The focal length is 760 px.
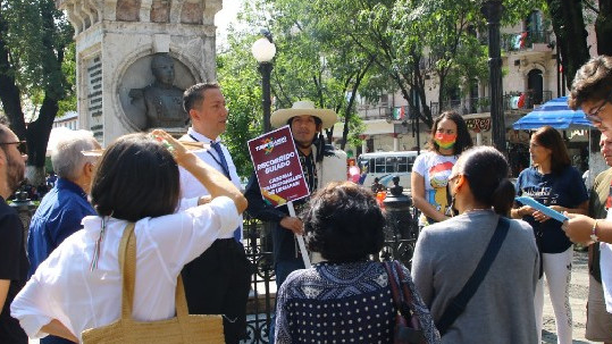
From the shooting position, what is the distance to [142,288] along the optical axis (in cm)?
263

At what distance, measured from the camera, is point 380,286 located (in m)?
2.77

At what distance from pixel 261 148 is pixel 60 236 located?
1.87m

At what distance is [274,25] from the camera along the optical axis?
3483 centimetres

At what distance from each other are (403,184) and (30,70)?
1718 cm

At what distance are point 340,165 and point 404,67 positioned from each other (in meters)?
25.7

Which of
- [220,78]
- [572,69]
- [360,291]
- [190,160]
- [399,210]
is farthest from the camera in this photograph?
[220,78]

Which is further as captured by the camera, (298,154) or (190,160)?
(298,154)

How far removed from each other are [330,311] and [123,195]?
847 millimetres

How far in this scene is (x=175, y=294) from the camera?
2.69 m

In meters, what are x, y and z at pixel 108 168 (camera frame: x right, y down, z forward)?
(-0.72, -0.01, 2.78)

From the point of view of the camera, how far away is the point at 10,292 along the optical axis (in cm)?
324

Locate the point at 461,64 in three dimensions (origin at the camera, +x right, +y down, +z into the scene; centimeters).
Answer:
(634, -440, 3085)

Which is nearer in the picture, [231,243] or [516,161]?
[231,243]

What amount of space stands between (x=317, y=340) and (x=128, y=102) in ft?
21.7

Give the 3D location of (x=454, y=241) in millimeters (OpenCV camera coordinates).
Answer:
(618, 288, 3163)

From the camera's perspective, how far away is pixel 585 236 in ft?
10.3

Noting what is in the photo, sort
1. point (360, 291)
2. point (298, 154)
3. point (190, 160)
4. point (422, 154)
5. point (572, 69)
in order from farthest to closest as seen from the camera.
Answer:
1. point (572, 69)
2. point (422, 154)
3. point (298, 154)
4. point (190, 160)
5. point (360, 291)

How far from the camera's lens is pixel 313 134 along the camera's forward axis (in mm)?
5815

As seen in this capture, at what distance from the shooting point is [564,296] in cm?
570

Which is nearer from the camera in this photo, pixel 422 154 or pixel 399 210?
pixel 422 154

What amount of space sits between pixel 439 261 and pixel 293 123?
9.09 feet

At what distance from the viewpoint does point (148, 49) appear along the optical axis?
907cm
